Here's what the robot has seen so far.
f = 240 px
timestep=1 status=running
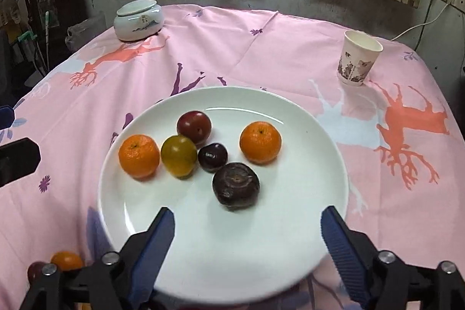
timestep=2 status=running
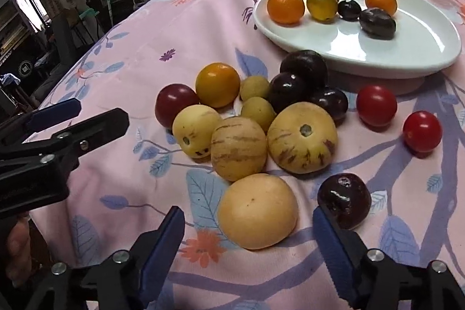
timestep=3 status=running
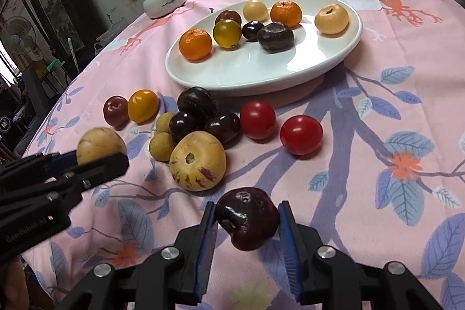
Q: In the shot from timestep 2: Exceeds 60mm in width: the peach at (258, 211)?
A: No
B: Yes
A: A
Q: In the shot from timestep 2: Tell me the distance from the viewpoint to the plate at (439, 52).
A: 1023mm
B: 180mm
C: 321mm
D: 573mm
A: B
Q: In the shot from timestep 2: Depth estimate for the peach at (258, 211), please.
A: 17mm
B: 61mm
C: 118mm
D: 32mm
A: C
